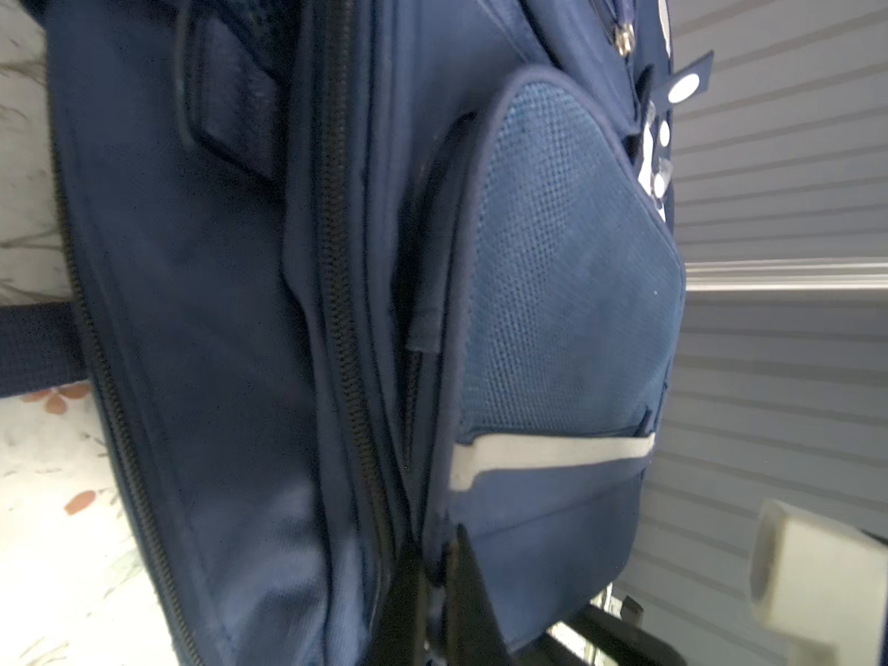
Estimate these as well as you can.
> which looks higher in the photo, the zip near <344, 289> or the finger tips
In the photo, the zip near <344, 289> appears higher than the finger tips.
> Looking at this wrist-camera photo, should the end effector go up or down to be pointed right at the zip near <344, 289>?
Move up in the image.
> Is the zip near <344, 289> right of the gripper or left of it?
I'd say left.
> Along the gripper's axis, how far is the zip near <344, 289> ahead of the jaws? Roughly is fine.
2 cm ahead.
